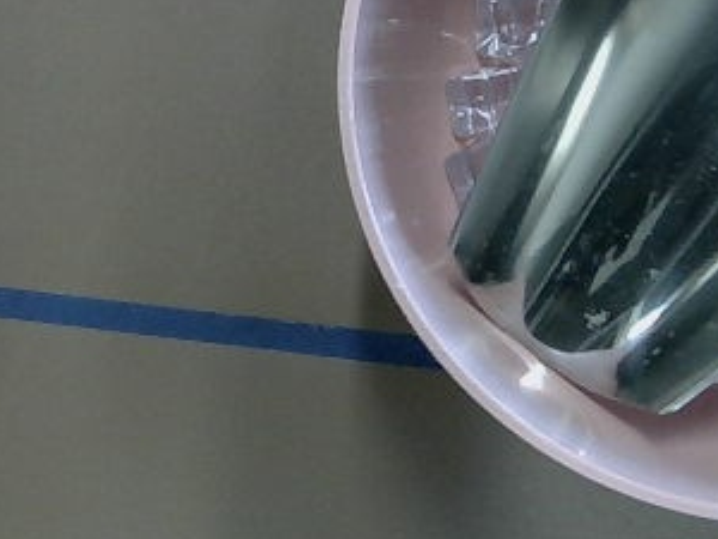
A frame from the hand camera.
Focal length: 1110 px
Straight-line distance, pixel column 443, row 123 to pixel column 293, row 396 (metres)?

They're about 0.103 m apart.

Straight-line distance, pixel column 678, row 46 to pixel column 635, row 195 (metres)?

They're about 0.037 m apart.

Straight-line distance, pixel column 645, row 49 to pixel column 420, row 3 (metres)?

They're about 0.064 m apart.

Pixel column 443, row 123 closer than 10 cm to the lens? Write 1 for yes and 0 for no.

0

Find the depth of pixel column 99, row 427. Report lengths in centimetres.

About 36.7 cm.

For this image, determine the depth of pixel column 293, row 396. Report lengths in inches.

That's 14.1 in.

